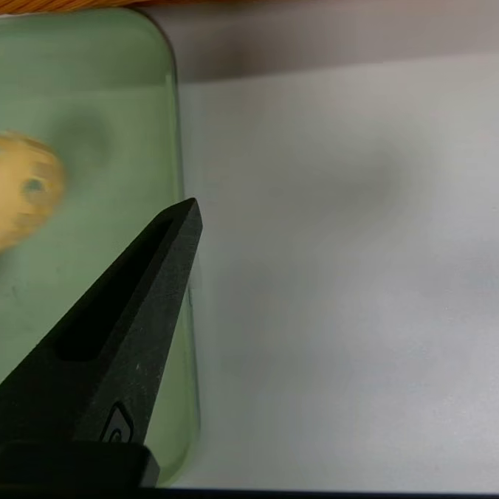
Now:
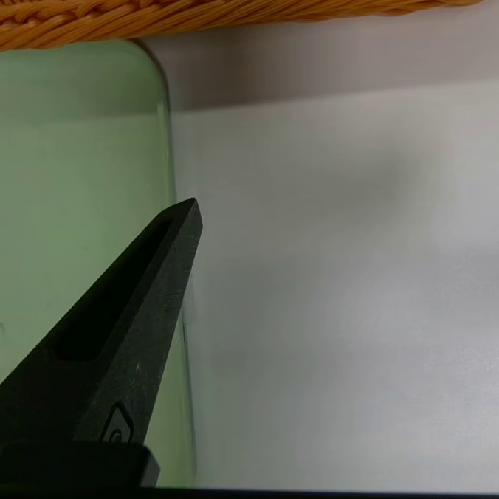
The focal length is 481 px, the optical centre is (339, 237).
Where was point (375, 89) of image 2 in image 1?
[376, 61]
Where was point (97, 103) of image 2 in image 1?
[108, 75]
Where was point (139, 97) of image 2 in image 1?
[148, 69]
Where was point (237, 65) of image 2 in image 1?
[243, 38]
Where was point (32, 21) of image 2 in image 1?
out of view
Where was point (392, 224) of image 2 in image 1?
[392, 192]
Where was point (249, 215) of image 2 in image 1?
[253, 182]
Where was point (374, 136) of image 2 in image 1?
[375, 106]
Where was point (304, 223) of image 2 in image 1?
[307, 190]
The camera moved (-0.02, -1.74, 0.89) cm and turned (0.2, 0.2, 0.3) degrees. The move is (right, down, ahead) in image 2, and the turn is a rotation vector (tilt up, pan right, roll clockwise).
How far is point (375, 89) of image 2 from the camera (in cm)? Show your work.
In image 1: (376, 61)
Lens distortion: small
Without the rotation = (376, 61) rotated by (-0.2, -0.2, -0.3) degrees = (373, 63)
Parallax in y = 63 − 89 = -26 px
Pixels from centre = 63 − 237 = -174 px
Depth = (focal length × move down − pixels from centre × move ahead) / parallax = (481 × (-1.74) − (-174) × 0.89) / (-26) = (-836.94 − (-154.86)) / (-26) = -682.08 / (-26) = 26.2 cm
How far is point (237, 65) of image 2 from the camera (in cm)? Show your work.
In image 1: (243, 38)
Lens distortion: small
Without the rotation = (243, 38) rotated by (-0.2, -0.2, -0.3) degrees = (240, 40)
Parallax in y = 40 − 65 = -25 px
Pixels from centre = 40 − 237 = -197 px
Depth = (focal length × move down − pixels from centre × move ahead) / parallax = (481 × (-1.74) − (-197) × 0.89) / (-25) = (-836.94 − (-175.33)) / (-25) = -661.61 / (-25) = 26.5 cm
